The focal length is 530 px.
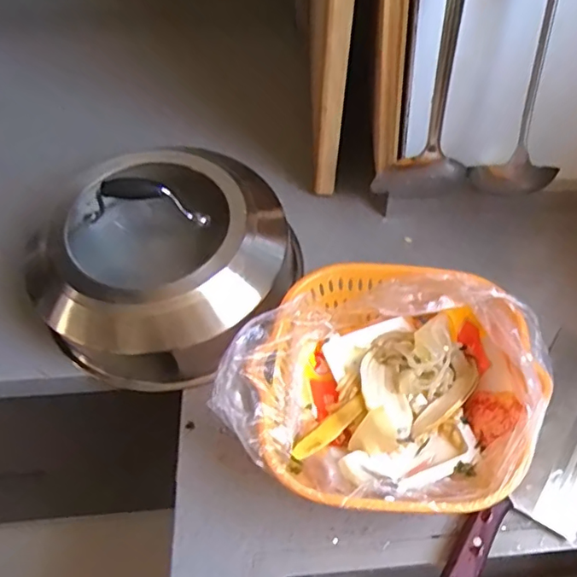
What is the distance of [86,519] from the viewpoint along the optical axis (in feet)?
4.429

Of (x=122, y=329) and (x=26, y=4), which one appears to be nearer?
(x=122, y=329)

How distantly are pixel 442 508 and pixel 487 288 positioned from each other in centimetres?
19.9

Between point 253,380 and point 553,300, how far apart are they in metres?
0.406

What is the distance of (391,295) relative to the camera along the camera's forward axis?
48.2 centimetres

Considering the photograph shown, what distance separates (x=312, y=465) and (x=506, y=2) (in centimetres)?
40.8

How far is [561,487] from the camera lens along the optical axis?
1.432 feet

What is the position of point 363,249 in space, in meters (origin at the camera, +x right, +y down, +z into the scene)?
(0.094, -0.042, 0.659)

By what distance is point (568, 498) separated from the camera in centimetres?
43.1

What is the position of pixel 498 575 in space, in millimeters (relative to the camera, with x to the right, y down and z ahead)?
(253, 348, 565)

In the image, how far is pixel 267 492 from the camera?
47.7 centimetres

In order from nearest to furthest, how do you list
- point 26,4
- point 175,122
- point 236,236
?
point 236,236 < point 26,4 < point 175,122

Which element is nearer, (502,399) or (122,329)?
(502,399)

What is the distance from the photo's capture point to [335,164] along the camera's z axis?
64.4 centimetres

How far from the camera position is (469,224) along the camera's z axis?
61.2cm

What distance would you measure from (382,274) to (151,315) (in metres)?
0.223

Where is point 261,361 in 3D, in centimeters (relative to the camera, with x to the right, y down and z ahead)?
(-2.0, 6.4, 45.5)

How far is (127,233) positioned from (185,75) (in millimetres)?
496

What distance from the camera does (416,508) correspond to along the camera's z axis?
36.8 centimetres

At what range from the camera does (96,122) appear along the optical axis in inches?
40.92

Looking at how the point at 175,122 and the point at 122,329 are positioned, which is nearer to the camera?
the point at 122,329

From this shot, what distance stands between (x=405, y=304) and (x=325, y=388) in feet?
0.366

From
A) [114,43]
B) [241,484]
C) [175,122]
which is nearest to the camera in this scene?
[241,484]
